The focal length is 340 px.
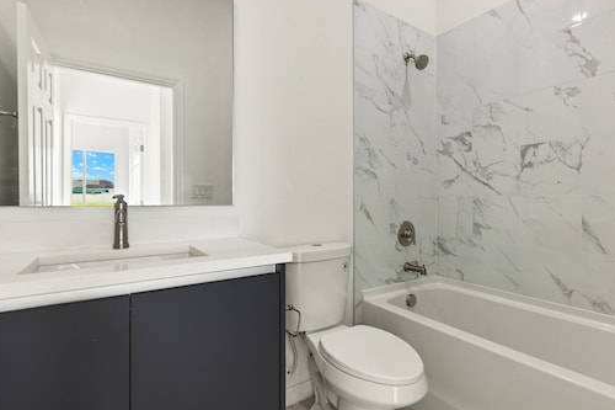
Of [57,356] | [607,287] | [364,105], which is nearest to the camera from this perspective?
[57,356]

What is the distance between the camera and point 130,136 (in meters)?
1.36

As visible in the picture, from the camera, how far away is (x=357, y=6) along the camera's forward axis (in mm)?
1930

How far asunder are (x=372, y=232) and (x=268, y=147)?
79cm

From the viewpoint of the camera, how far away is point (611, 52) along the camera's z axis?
1463 millimetres

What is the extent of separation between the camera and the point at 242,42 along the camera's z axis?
1.58 metres

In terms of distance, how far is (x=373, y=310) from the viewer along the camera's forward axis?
1878 millimetres

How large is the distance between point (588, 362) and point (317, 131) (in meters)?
1.68

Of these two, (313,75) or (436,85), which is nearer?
(313,75)

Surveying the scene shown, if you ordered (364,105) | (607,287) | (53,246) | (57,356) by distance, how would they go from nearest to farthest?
(57,356)
(53,246)
(607,287)
(364,105)

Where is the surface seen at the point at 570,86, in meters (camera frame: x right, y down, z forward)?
(1.28, -0.58, 1.60)

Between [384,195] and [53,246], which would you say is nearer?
[53,246]

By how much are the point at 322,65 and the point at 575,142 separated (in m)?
1.31

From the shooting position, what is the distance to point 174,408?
91cm

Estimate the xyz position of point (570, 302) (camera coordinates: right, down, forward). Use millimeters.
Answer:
(1301, 482, 1608)

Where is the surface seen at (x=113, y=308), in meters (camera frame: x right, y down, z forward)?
(-0.46, 0.25, 0.84)

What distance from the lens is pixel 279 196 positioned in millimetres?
1690

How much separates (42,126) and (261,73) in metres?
0.87

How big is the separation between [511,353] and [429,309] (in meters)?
0.85

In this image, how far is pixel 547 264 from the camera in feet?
5.55

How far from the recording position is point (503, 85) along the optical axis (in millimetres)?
1883

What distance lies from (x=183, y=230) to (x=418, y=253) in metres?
1.46

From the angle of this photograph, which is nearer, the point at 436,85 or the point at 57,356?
the point at 57,356
